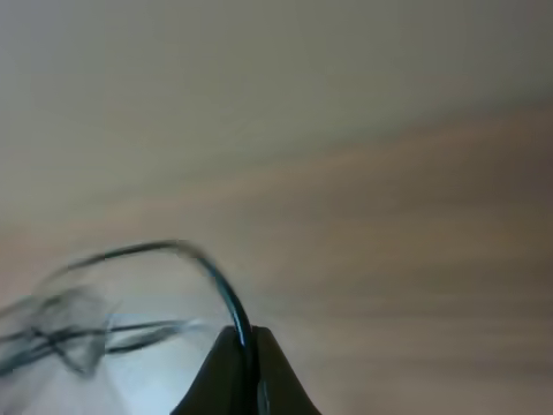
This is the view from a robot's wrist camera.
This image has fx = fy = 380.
Input: Which of the spot at column 483, row 314 and the spot at column 410, row 140 is at the front, depth-wise? Answer in a sentence.
Output: The nearer to the camera, of the spot at column 483, row 314 and the spot at column 410, row 140, is the spot at column 483, row 314.
Input: What distance separates the spot at column 274, row 166 from the camera? Answer in a sentence.
Output: The z-distance from the camera to the spot at column 274, row 166 is 21.0 inches.
Input: How far is the spot at column 531, row 347 from where the picture was taken? Answer in a sentence.
Output: Looking through the camera, the spot at column 531, row 347 is about 11.7 inches away.
Input: am i right that the spot at column 116, row 317 is further from camera than the spot at column 501, row 299
Write 1 for yes and 0 for no.
Output: 1
Input: Estimate how far the spot at column 116, row 317 lies from the spot at column 501, row 299 in the physical scene. Answer in a sentence.
Output: The distance of the spot at column 501, row 299 from the spot at column 116, row 317 is about 16.6 inches.
Input: What's the camera's distance to the spot at column 381, row 190? Answer in a sentence.
Output: The spot at column 381, row 190 is at a depth of 17.5 inches.
